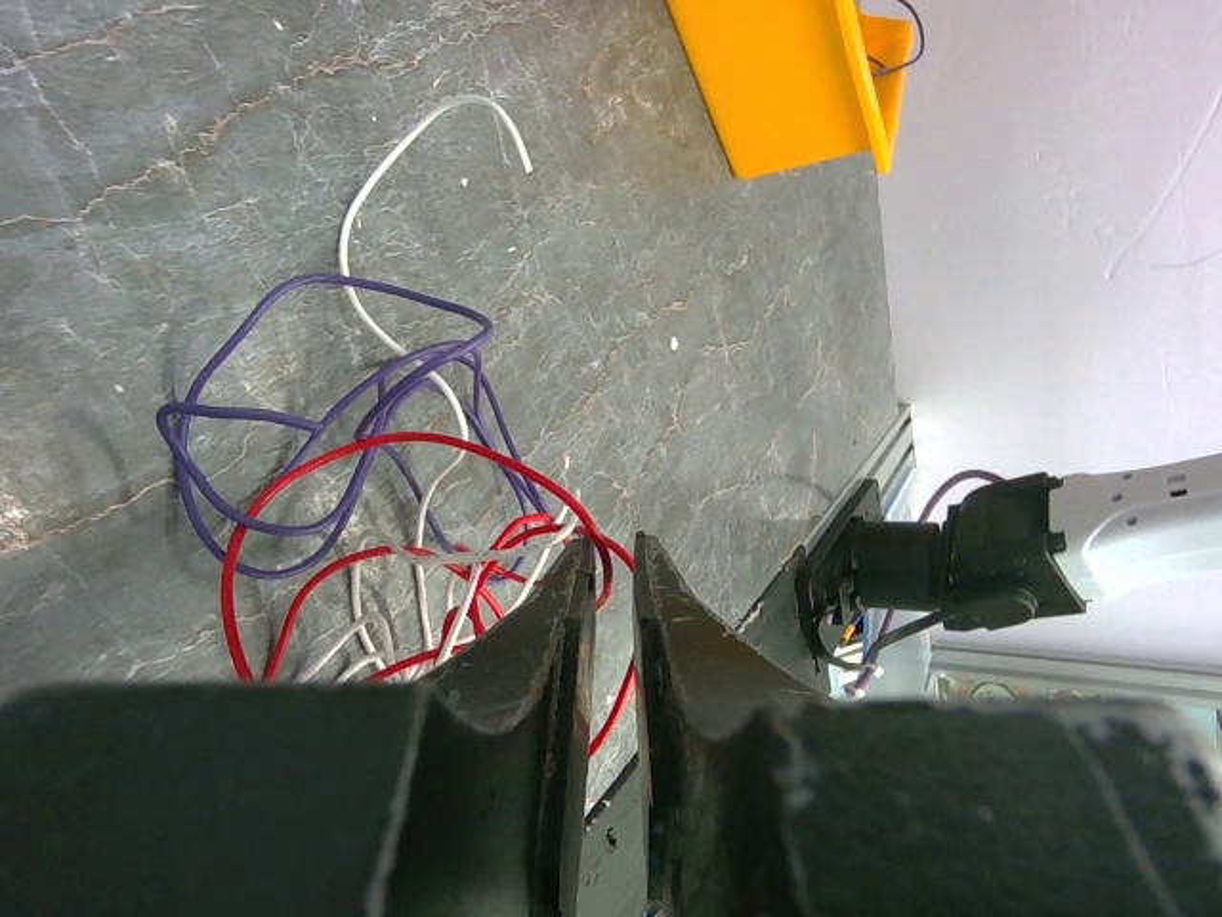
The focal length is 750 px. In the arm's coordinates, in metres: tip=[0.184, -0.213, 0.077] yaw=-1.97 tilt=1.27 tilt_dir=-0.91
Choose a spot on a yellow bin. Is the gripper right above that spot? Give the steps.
Yellow bin: at (791, 90)
Where the gripper would land: (385, 557)
Error right in the image: about 0.184 m
Error up in the image: about 0.209 m
Image right, in the arm's axes = (cos(yaw), sin(yaw)) = (cos(-1.97), sin(-1.97)) = (-0.389, -0.921)
Image up, in the arm's axes = (-sin(yaw), cos(yaw)) = (0.921, -0.389)
Move = error right * image right + error up * image up = 0.184 * (-0.389, -0.921) + 0.209 * (0.921, -0.389) = (0.121, -0.251) m
Goal = tip + move = (0.184, -0.213) + (0.121, -0.251) = (0.305, -0.464) m
Distance to move = sqrt(0.121^2 + (-0.251)^2) = 0.279 m
Lined up (within 0.02 m)? 0.279 >= 0.02, so no
